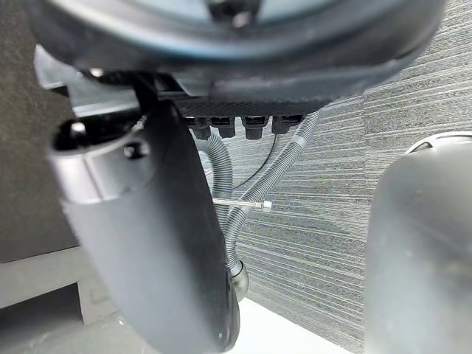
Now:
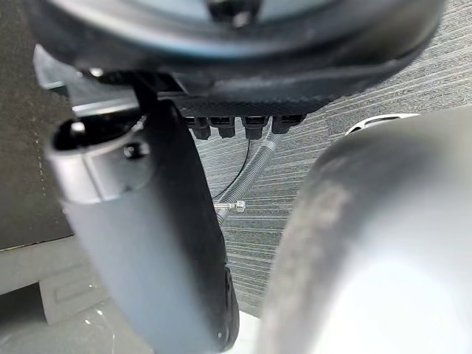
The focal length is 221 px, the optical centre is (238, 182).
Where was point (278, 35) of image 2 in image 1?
on the gripper
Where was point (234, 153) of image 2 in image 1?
[259, 144]
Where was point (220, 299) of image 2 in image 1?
on the gripper
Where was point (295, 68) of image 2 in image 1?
on the gripper
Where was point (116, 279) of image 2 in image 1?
on the gripper
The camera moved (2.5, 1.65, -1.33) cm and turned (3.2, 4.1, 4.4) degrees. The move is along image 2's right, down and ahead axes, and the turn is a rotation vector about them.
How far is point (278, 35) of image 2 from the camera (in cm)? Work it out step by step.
In image 1: it moves with the camera, so can't triangulate
Depth: about 4.2 cm
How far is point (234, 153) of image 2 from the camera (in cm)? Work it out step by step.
In image 1: (259, 144)
Lens distortion: small
Corrected for the turn = (259, 144) rotated by (-3.2, -4.1, -4.4) degrees = (241, 156)
Shift in x = 241 - 234 = 7 px, too small to triangulate
Depth: about 86.1 cm
